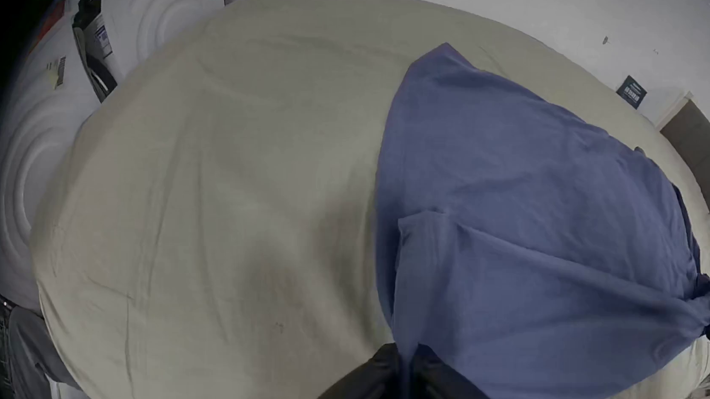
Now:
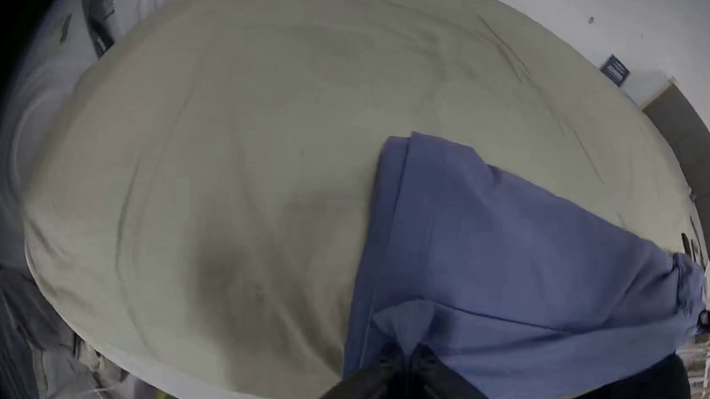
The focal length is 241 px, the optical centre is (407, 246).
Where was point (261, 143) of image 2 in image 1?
[238, 307]
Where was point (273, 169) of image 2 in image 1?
[254, 342]
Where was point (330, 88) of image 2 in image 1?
[303, 222]
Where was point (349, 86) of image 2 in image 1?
[325, 216]
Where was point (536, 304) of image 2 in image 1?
out of view
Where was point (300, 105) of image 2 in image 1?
[272, 253]
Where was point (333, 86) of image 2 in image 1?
[306, 218]
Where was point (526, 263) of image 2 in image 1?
out of view
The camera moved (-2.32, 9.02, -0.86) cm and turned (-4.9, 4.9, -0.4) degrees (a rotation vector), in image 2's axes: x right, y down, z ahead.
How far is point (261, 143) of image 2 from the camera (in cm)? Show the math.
In image 1: (238, 307)
Lens distortion: too large to triangulate
Depth by eye ≈ 12.3 cm
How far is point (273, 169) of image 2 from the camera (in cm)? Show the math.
In image 1: (254, 342)
Lens distortion: too large to triangulate
Depth by eye ≈ 12.1 cm
